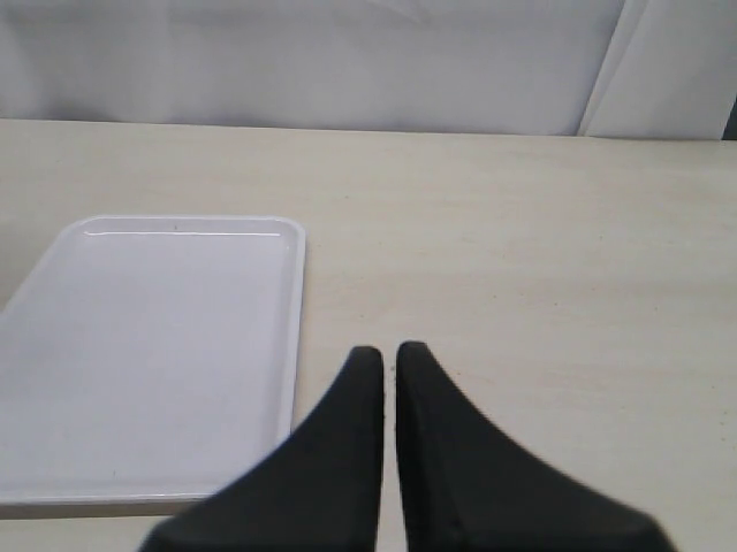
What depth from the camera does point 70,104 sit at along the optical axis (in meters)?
0.698

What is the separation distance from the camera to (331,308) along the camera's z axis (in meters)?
0.422

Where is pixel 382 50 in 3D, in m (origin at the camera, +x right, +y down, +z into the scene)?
(0.017, -0.226, 0.633)

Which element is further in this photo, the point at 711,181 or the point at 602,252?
the point at 711,181

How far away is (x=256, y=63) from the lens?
0.652 m

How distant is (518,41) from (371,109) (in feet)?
0.588

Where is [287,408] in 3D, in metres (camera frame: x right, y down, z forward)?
(-0.047, 0.092, 0.337)

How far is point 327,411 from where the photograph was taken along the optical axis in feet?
0.284

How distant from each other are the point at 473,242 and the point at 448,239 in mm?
22

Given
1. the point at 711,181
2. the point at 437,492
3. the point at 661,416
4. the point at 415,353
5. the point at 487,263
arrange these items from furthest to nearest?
the point at 711,181 → the point at 487,263 → the point at 661,416 → the point at 415,353 → the point at 437,492

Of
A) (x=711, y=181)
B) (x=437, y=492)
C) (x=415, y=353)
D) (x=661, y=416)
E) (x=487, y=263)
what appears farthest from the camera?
(x=711, y=181)

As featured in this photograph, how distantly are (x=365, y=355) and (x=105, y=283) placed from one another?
15.27 inches

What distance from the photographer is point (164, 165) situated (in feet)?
2.019

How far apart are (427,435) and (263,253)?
414mm

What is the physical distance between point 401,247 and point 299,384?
0.573 ft

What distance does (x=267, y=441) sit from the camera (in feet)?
1.071

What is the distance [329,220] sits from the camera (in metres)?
0.528

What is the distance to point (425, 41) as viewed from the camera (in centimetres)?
62.4

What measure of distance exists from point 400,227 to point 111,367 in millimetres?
266

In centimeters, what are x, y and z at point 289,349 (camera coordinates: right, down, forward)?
(-5.1, 6.3, 37.3)

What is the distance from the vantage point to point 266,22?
0.623m

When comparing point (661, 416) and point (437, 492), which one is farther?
point (661, 416)

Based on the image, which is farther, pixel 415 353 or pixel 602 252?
pixel 602 252
